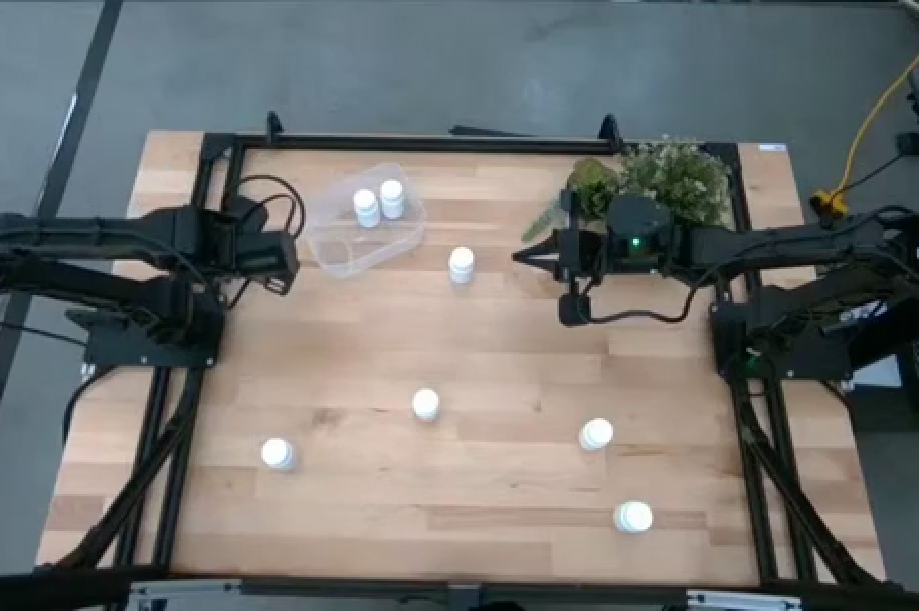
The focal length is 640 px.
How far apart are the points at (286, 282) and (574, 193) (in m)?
0.424
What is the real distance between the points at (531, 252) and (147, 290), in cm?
54.4
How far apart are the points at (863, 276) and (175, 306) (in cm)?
90.8
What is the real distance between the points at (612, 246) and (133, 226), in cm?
59.0
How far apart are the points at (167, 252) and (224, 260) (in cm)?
6.9
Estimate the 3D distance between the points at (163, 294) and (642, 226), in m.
0.657
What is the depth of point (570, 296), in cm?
86.2
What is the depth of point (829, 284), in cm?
82.5
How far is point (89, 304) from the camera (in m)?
0.851
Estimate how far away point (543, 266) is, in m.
0.898
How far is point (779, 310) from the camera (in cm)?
89.5
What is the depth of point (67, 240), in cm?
70.7
